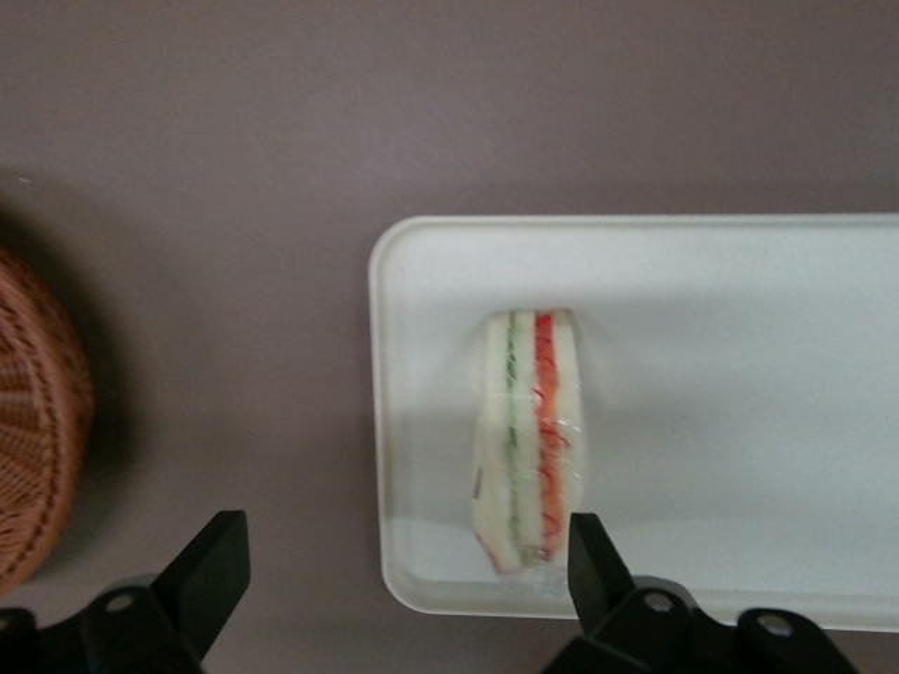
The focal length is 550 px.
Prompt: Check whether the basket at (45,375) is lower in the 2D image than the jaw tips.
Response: No.

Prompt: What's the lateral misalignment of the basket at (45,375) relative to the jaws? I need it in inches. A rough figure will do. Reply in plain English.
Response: Taken left-right from the claw, the basket is located 8 inches left.

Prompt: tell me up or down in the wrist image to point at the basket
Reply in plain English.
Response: In this camera frame, the fingers aim at the basket once they move up.

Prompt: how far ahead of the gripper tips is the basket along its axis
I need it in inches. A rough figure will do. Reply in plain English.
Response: For the fingertips to be even with the basket, the arm must advance 6 inches.

